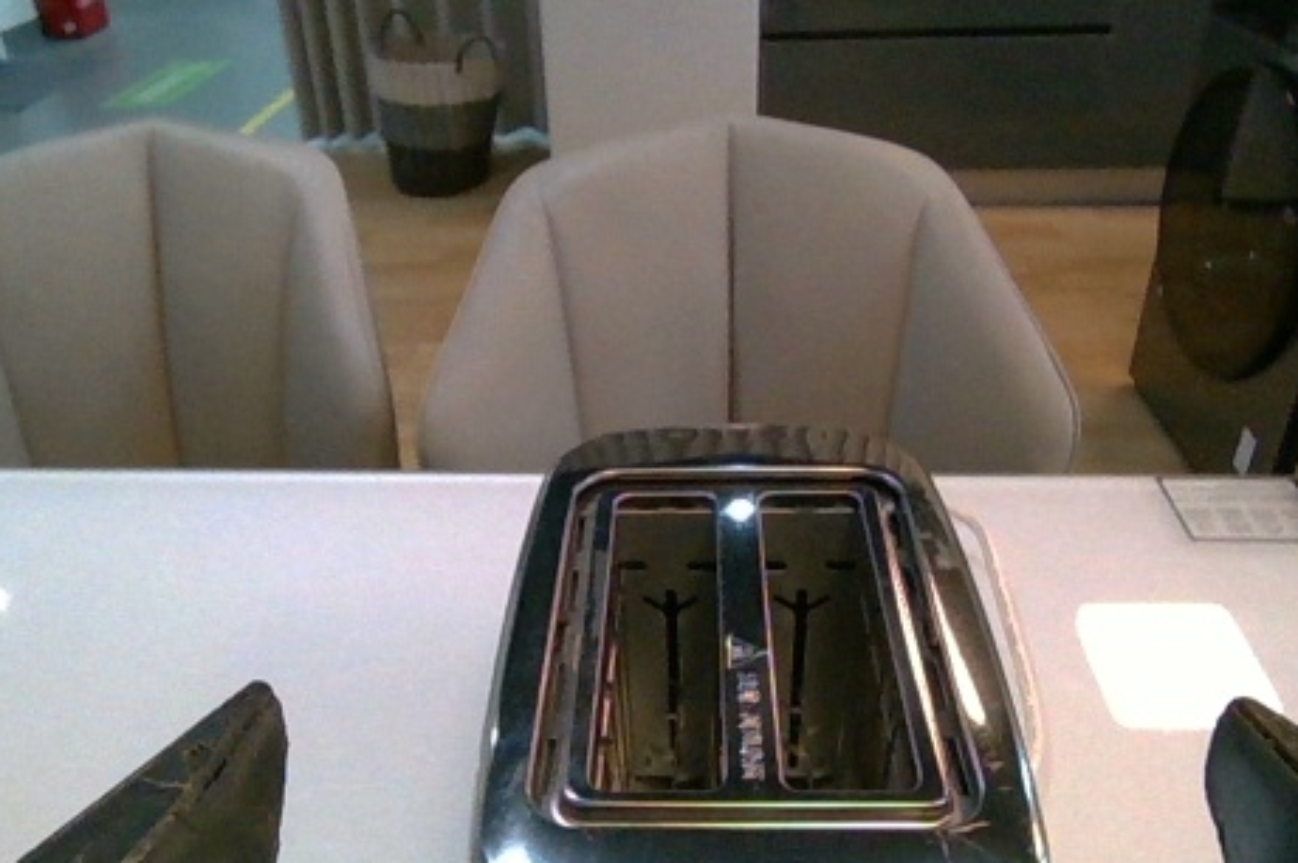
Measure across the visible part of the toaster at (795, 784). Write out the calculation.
True size ≈ 15.0 cm
Edge pixels: (478, 784), (1031, 784)
Size in pixels = 1031 - 478 = 553 px
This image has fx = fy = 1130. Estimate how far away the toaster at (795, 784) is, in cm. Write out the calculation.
Depth = focal length × true size / size in pixels = 1130 × 15.0 / 553 = 30.7 cm
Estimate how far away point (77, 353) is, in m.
0.97
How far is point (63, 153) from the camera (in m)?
0.94
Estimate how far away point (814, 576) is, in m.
0.44
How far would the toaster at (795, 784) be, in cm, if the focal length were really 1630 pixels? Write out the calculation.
Depth = focal length × true size / size in pixels = 1630 × 15.0 / 553 = 44.2 cm
